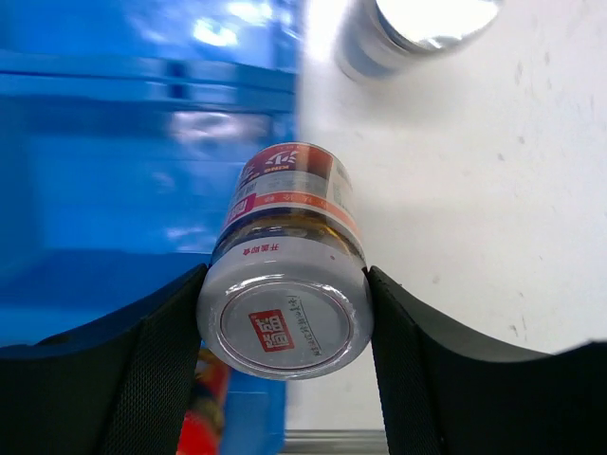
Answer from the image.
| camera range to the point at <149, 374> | 9 centimetres |
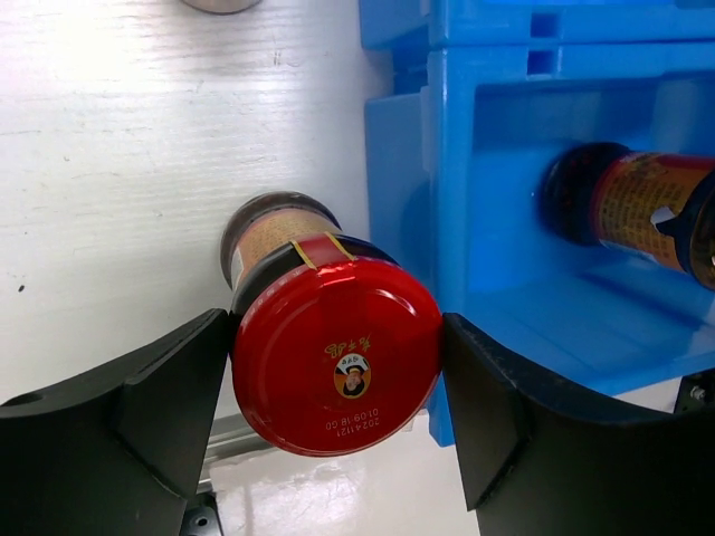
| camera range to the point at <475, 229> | 28 centimetres |
